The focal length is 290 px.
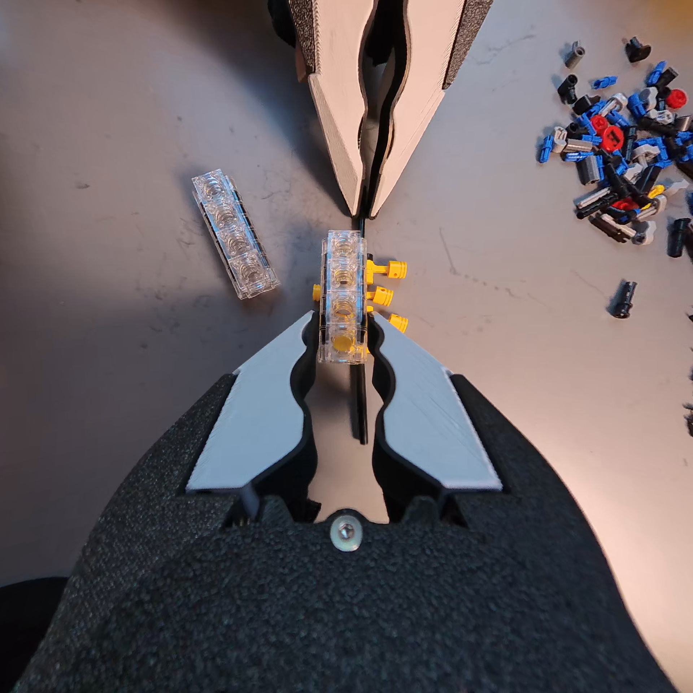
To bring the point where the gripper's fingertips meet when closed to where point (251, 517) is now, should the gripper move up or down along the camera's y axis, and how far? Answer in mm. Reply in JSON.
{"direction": "down", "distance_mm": 53}

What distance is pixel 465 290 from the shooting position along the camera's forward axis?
17.7cm

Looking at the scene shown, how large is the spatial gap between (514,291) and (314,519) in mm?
177

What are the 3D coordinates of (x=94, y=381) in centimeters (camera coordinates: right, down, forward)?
(-13.5, 1.9, 15.6)

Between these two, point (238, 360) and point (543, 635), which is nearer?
point (543, 635)

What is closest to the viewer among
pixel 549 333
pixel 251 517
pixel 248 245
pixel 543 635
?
pixel 543 635

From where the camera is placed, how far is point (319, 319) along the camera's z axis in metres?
0.14

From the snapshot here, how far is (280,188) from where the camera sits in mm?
175

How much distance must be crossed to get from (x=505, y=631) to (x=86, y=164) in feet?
0.85

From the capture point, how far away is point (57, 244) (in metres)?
0.16

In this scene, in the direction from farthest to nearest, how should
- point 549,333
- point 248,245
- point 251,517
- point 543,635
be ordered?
point 549,333 > point 248,245 > point 251,517 > point 543,635

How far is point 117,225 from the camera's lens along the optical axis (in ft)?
0.54

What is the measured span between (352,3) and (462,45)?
5.1 centimetres

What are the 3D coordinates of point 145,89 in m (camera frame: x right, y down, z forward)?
(-0.121, -0.155, 0.175)

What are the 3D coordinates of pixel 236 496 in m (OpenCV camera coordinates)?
(-0.023, 0.032, 0.062)

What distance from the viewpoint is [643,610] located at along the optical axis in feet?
0.54

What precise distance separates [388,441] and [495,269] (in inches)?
5.98

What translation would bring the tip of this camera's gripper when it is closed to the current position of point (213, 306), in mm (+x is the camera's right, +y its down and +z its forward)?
(-76, -8, 13)

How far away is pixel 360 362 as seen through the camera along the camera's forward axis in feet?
0.46

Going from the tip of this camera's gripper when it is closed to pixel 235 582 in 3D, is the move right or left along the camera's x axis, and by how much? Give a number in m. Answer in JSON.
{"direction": "left", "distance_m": 0.018}

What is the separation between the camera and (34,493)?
0.15 metres

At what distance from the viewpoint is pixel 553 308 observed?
179 mm

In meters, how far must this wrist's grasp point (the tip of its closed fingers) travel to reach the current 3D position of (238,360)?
0.07

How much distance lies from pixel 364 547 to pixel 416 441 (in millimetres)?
29

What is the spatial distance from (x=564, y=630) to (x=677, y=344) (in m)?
0.23

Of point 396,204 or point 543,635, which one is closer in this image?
point 543,635
